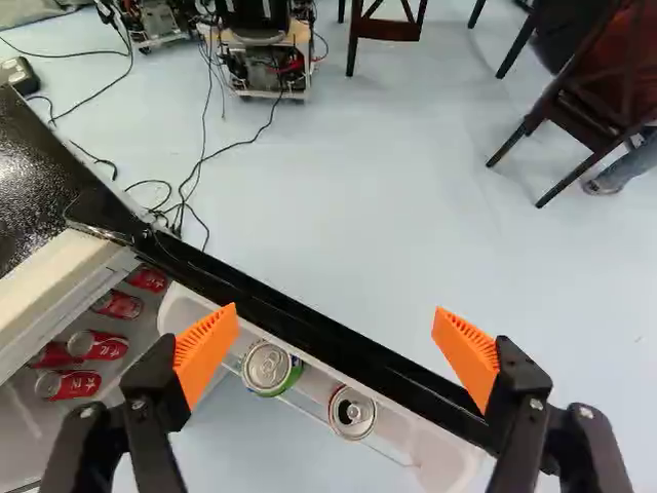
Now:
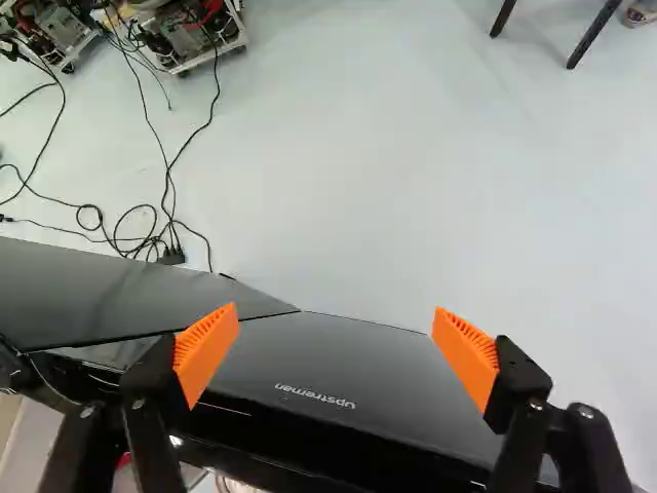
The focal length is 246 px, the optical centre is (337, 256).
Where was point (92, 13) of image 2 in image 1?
[199, 25]
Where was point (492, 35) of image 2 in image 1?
[487, 165]
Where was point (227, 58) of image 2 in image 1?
[286, 102]
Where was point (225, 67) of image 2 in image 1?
[281, 108]
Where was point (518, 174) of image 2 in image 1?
[484, 269]
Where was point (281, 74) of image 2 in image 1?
[325, 130]
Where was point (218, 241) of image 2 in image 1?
[217, 235]
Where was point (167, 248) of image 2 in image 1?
[168, 224]
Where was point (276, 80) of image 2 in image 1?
[319, 133]
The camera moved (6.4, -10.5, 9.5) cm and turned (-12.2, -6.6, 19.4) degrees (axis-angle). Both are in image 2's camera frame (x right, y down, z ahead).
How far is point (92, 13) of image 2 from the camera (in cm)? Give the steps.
In image 1: (199, 25)
Lens distortion: too large to triangulate
Estimated depth ≈ 93.7 cm
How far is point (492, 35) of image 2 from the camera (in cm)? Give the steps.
In image 1: (487, 165)
Lens distortion: small
Without the rotation = (487, 165) rotated by (12.2, 6.6, -19.4) degrees = (495, 26)
Parallax in y = 26 − 35 = -9 px, too small to triangulate
Estimated depth ≈ 105.3 cm
